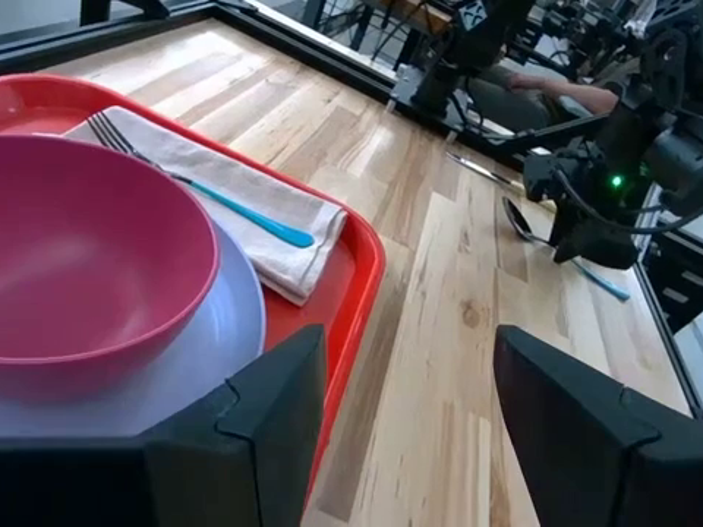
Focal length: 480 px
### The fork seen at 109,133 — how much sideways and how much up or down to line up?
9.2 in left and 1.0 in up.

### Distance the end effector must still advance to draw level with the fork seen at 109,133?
12.3 in.

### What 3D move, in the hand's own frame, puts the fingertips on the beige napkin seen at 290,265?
3.0 in left, 2.8 in down and 9.9 in forward.

